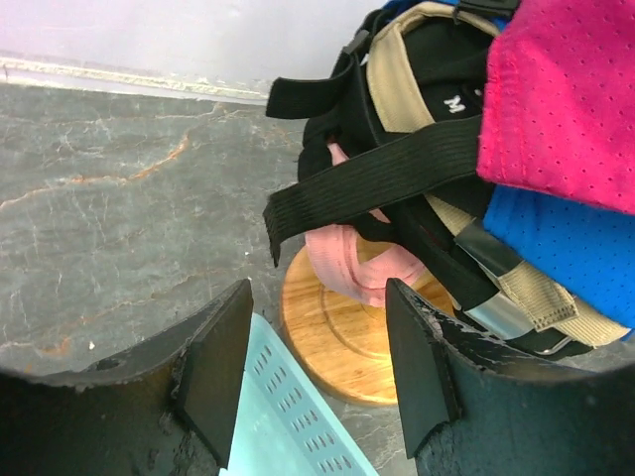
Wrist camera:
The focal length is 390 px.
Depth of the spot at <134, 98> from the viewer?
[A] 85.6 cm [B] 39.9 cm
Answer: B
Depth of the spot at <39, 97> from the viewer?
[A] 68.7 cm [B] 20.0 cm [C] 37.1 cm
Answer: C
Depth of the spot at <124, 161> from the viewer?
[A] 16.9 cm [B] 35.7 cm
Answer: B
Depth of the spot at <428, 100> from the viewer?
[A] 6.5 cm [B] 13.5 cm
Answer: B
